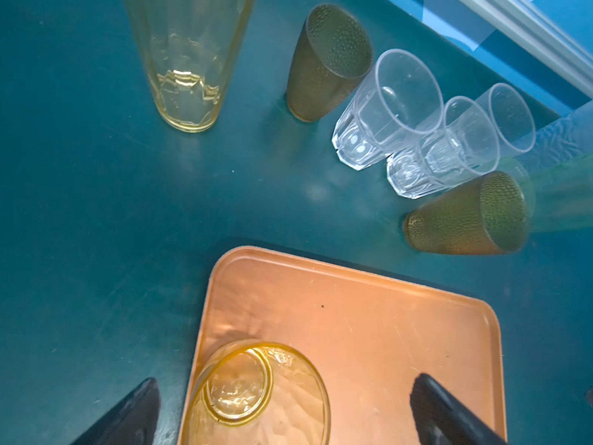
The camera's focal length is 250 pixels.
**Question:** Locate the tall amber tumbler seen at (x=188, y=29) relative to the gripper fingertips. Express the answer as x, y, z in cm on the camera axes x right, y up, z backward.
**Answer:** -5.3, 16.2, -4.7

